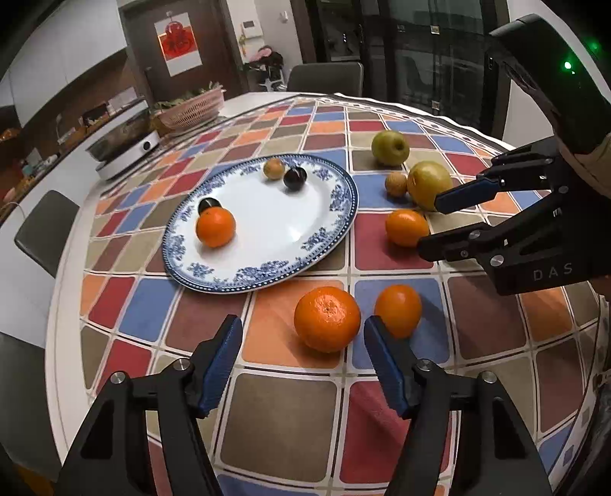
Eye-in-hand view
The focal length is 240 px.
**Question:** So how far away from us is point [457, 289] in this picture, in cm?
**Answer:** 15.3 centimetres from the camera.

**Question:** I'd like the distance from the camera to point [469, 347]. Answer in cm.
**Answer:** Roughly 12.4 centimetres.

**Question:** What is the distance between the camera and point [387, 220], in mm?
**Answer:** About 181 millimetres from the camera.

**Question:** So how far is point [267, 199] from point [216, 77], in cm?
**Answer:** Just about 238.4 centimetres.

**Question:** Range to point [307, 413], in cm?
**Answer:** It's about 12.1 centimetres away.

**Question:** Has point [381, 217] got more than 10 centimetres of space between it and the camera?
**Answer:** Yes.

